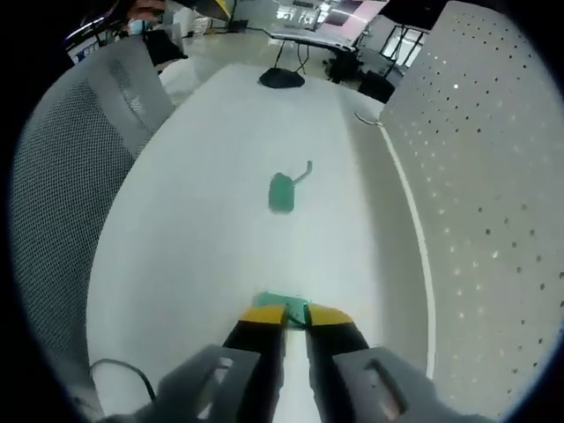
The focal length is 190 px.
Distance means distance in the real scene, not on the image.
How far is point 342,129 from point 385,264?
0.23 m

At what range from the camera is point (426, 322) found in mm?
155

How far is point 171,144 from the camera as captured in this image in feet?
0.61

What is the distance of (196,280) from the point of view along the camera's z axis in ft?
0.43

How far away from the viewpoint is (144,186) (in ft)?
0.50

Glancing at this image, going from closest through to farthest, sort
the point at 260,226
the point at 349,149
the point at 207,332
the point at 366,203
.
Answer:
the point at 207,332 < the point at 260,226 < the point at 366,203 < the point at 349,149

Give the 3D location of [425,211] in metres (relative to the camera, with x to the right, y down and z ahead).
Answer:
(0.175, -0.006, 0.207)

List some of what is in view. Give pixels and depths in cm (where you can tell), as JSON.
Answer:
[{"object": "white table", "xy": [211, 229], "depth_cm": 15.4}, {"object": "green hook assembly", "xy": [284, 191], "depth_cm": 18.9}, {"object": "mesh chair", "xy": [62, 176]}, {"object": "pegboard", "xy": [476, 176]}, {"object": "small green mounting plate", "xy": [285, 300]}]

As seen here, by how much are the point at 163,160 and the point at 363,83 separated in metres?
2.75

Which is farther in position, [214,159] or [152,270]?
[214,159]

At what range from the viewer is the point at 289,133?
0.24m

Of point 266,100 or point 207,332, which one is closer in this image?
point 207,332

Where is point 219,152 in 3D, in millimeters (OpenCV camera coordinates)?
(-87, -74, 197)

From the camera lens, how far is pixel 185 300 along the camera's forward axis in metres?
0.12

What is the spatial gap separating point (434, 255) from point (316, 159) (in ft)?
0.64

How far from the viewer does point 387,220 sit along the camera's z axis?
0.690 ft

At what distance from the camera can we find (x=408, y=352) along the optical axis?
0.13 m

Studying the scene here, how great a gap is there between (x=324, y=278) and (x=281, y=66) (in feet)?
10.98
